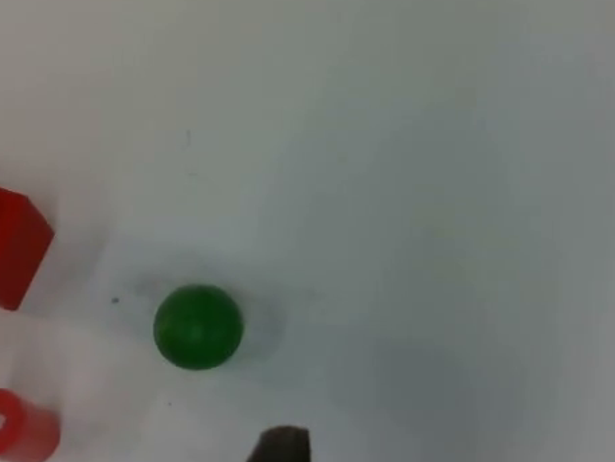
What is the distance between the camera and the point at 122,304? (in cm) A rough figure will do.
44 centimeters
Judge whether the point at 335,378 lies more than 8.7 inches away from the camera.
yes
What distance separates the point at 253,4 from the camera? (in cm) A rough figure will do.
53 centimeters
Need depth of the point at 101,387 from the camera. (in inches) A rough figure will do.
17 inches
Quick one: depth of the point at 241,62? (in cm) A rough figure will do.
51 centimeters
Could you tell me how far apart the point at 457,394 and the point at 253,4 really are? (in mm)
275 millimeters
